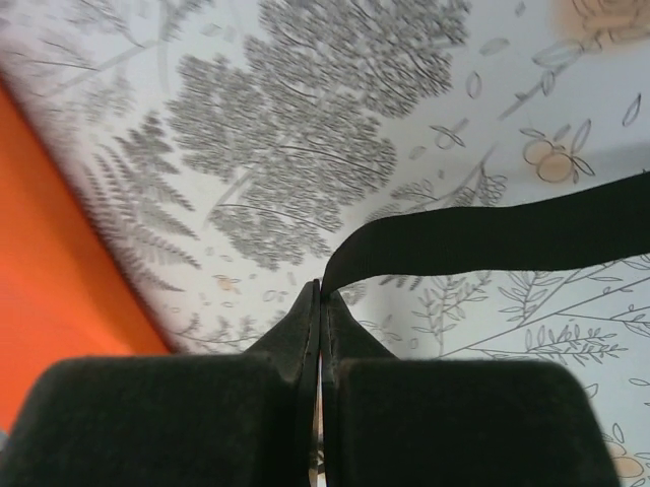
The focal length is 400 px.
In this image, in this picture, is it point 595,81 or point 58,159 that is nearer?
point 595,81

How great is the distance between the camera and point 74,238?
248 mm

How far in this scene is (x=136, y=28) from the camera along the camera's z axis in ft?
0.602

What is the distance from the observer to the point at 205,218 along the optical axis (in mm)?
216

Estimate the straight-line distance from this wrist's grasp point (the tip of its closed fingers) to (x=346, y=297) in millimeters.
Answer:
46

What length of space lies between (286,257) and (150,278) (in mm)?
119

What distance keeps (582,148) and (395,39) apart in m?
0.070

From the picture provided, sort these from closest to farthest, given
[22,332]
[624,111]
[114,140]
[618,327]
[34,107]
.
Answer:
[624,111] → [618,327] → [114,140] → [34,107] → [22,332]

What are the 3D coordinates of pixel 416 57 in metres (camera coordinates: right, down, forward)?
(0.030, -0.063, 0.135)

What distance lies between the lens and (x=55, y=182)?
0.252 m

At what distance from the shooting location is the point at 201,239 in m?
0.225

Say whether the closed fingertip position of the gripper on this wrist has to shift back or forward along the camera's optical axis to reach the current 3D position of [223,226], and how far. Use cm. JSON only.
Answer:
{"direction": "forward", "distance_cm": 6.3}

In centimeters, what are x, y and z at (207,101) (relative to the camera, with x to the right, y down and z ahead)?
(-5.5, -6.4, 18.2)

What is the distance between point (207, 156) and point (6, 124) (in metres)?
0.138

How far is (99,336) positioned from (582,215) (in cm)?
27.2

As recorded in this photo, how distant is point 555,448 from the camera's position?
0.030 m

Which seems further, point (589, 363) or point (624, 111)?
point (589, 363)

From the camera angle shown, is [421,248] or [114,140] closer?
[421,248]

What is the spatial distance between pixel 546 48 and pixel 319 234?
11.1 cm

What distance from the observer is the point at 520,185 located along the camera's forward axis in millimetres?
137

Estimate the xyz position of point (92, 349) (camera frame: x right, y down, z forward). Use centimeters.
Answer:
(-15.4, 7.1, 26.1)

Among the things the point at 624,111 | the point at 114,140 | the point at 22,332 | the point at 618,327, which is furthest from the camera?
the point at 22,332

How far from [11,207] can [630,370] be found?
31.1 cm

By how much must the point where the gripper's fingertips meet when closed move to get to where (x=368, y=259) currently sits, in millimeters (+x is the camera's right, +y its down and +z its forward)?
(20, -12, 26)

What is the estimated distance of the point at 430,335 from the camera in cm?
18.1

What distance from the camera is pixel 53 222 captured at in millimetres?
238

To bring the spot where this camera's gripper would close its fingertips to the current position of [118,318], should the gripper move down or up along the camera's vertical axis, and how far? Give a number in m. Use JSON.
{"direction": "down", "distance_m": 0.030}
